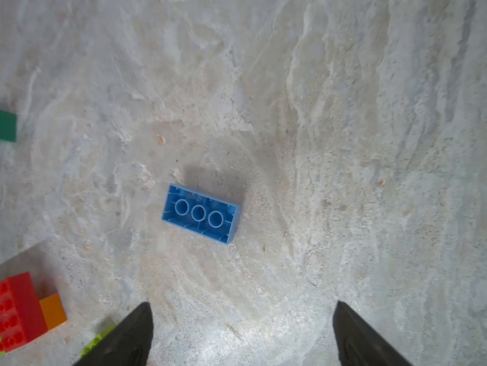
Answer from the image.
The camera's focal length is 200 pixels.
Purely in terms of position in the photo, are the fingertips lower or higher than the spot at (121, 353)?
higher

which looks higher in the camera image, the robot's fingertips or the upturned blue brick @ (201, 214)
the upturned blue brick @ (201, 214)

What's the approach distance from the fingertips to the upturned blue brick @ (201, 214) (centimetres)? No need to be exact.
9 centimetres

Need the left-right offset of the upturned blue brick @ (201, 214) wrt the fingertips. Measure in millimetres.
left by 36 millimetres

